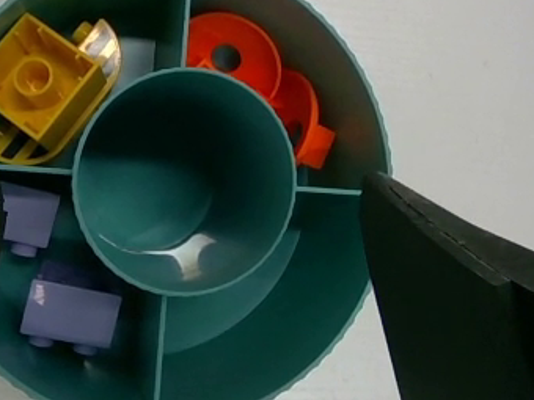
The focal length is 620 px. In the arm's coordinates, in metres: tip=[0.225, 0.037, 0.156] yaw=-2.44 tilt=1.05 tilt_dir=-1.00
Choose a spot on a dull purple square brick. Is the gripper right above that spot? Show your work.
Dull purple square brick: at (76, 316)
Going straight down, the gripper lands at: (131, 199)
Gap right in the picture ≈ -0.023 m
Gap up in the picture ≈ -0.041 m
Picture right, in the arm's axes = (cos(yaw), sin(yaw)) = (cos(-2.44), sin(-2.44)) = (-0.764, -0.645)
Picture up, in the arm's axes = (-sin(yaw), cos(yaw)) = (0.645, -0.764)
Move = gap right × picture right + gap up × picture up = -0.023 × (-0.764, -0.645) + (-0.041) × (0.645, -0.764) = (-0.009, 0.046) m
Goal = tip + move = (0.225, 0.037) + (-0.009, 0.046) = (0.216, 0.083) m
Length of the move = √((-0.009)² + 0.046²) = 0.047 m
Lined up (within 0.02 m)? 0.047 ≥ 0.02, so no
